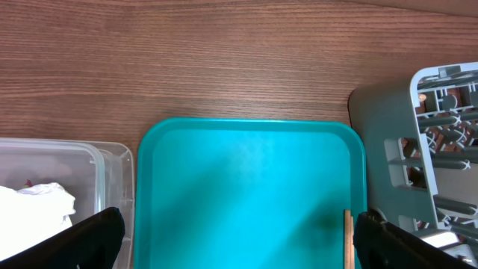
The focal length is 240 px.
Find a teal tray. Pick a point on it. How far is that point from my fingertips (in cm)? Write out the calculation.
Where the fingertips would meet: at (237, 220), depth ≈ 9.5 cm
Teal tray: at (251, 183), depth ≈ 32.3 cm
Ahead = object depth - fingertip depth = 32.3 - 9.5 = 22.8 cm
Right of the fingertips ≈ 1.6 cm
Down from the fingertips ≈ 3.1 cm
Total distance = √(ahead² + right² + down²) = √(22.8² + 1.6² + 3.1²) = 23.1 cm
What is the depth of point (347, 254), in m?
0.333
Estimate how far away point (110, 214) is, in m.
0.087
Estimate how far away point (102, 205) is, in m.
0.201
